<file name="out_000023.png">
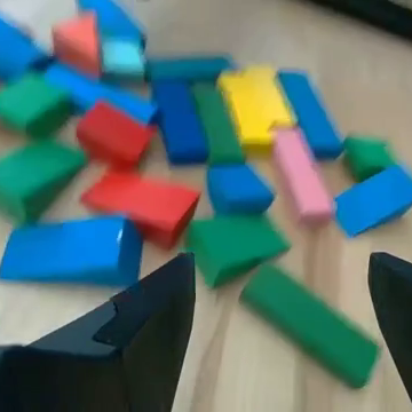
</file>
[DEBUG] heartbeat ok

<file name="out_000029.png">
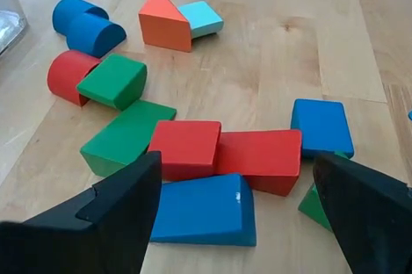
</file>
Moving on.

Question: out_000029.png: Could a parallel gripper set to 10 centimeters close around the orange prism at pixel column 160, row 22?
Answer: yes

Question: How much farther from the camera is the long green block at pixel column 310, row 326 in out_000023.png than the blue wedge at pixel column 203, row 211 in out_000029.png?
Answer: 4.8 centimeters

